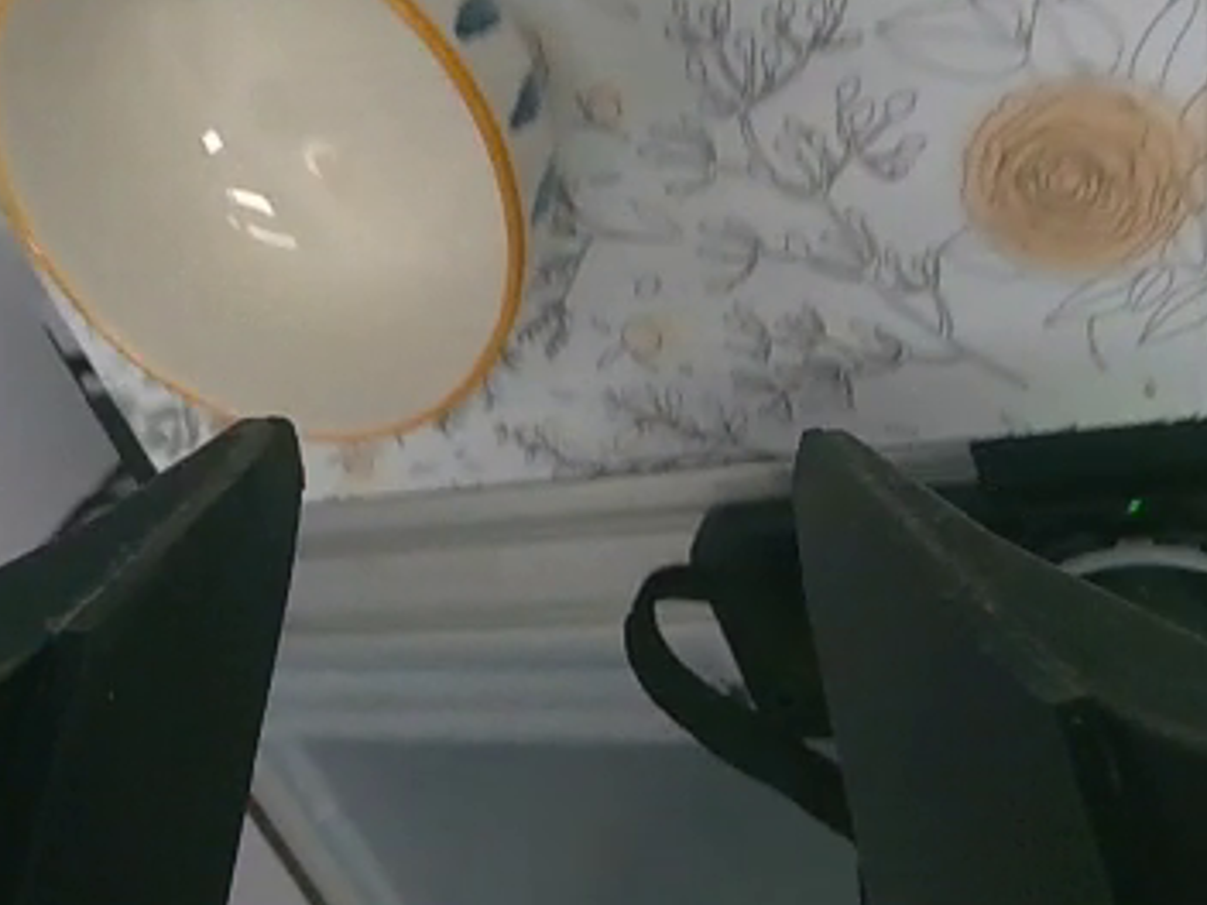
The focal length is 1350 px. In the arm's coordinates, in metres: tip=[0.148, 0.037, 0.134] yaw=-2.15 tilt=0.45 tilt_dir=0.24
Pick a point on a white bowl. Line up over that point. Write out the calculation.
White bowl: pixel (265, 114)
Spot straight below the gripper: (780, 36)
Gap right in the picture ≈ -0.108 m
Gap up in the picture ≈ -0.030 m
Picture right, in the arm's axes = (cos(yaw), sin(yaw)) = (cos(-2.15), sin(-2.15)) = (-0.547, -0.837)
Picture up, in the arm's axes = (-sin(yaw), cos(yaw)) = (0.837, -0.547)
Move = gap right × picture right + gap up × picture up = -0.108 × (-0.547, -0.837) + (-0.030) × (0.837, -0.547) = (0.034, 0.107) m
Target = tip + move = (0.148, 0.037) + (0.034, 0.107) = (0.182, 0.144) m
Length of the move = √(0.034² + 0.107²) = 0.112 m
Already lined up (within 0.02 m)? 0.112 ≥ 0.02, so no
